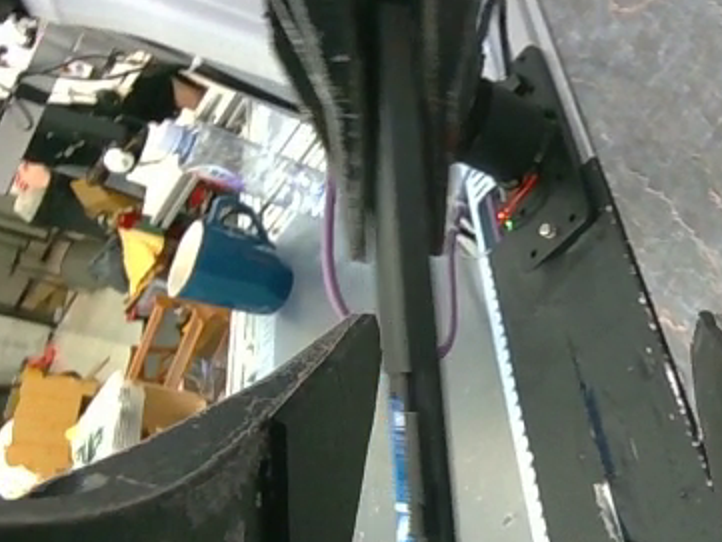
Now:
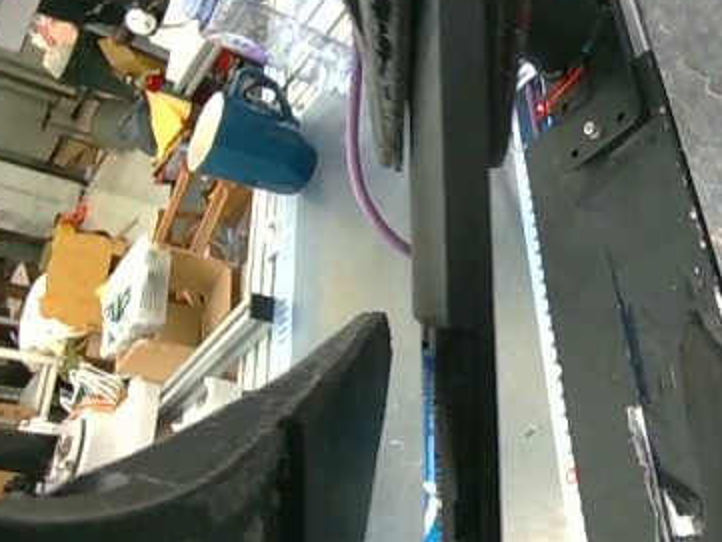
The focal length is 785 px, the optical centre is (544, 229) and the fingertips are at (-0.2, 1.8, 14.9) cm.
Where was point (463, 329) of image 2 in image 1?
[421, 368]
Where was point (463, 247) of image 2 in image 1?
[418, 304]
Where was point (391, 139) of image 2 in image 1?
[358, 237]
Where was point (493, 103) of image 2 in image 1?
[433, 204]
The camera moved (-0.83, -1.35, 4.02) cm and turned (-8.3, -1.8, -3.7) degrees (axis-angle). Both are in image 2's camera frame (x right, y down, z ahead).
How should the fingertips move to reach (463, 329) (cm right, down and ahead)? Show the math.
Same point in image 1: (421, 368)
Lens distortion: small
Corrected for the turn = (421, 368) rotated by (8.3, 1.8, 3.7) degrees = (443, 245)
Parallax in y = 245 - 329 = -84 px
Pixels from centre = 245 - 229 = 16 px
Depth = (focal length · move down - pixels from centre · move ahead) / parallax = (785 · (-1.35) - 16 · 4.02) / (-84) = (-1059.75 - 64.32) / (-84) = -1124.07 / (-84) = 13.4 cm
Right of the camera = (x - centre x) · depth / focal length = (463 - 544) · 13.4 / 785 = -1.4 cm
Down from the camera = (y - centre y) · depth / focal length = (329 - 229) · 13.4 / 785 = 1.7 cm
From the fingertips = (right, down, depth) - fingertips = (-1.4, 1.7, 13.4) - (-0.2, 1.8, 14.9) = (-1.2, -0.1, -1.5) cm
Would the fingertips close on that exact spot? maybe
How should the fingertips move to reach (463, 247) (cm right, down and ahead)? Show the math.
Same point in image 1: (418, 304)
Lens distortion: small
Corrected for the turn = (418, 304) rotated by (8.3, 1.8, 3.7) degrees = (443, 183)
Parallax in y = 183 - 247 = -64 px
Pixels from centre = 183 - 229 = -46 px
Depth = (focal length · move down - pixels from centre · move ahead) / parallax = (785 · (-1.35) - (-46) · 4.02) / (-64) = (-1059.75 - (-184.92)) / (-64) = -874.83 / (-64) = 13.7 cm
Right of the camera = (x - centre x) · depth / focal length = (463 - 544) · 13.7 / 785 = -1.4 cm
Down from the camera = (y - centre y) · depth / focal length = (247 - 229) · 13.7 / 785 = 0.3 cm
From the fingertips = (right, down, depth) - fingertips = (-1.4, 0.3, 13.7) - (-0.2, 1.8, 14.9) = (-1.2, -1.5, -1.2) cm
Would the fingertips close on that exact spot? no
